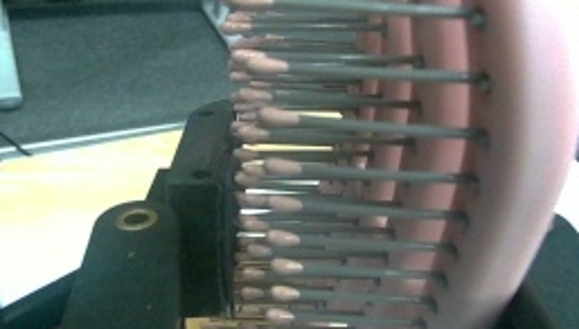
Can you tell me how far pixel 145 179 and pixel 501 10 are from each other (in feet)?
1.111

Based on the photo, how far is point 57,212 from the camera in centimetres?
32.2

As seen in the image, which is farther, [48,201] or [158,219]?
[48,201]

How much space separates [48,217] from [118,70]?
1.224 metres

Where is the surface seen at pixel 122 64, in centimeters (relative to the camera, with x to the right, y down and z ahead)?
(-52.0, -31.2, 147.4)

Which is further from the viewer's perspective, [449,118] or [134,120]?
[134,120]

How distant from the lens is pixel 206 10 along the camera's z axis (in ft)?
5.900

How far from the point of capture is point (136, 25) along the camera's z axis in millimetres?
1643

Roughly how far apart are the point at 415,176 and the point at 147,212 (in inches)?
1.52

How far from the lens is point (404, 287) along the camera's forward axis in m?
0.072

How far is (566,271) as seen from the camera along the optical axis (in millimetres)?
67

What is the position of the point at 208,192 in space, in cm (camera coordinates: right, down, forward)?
(-1.3, 0.4, 7.6)

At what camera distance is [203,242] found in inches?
3.02

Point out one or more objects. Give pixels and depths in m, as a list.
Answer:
- hairbrush (503,136): 0.056 m

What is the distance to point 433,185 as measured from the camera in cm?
6.3

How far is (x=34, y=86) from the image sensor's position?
51.63 inches

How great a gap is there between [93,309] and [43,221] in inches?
11.59

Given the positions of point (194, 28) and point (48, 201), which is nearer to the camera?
point (48, 201)
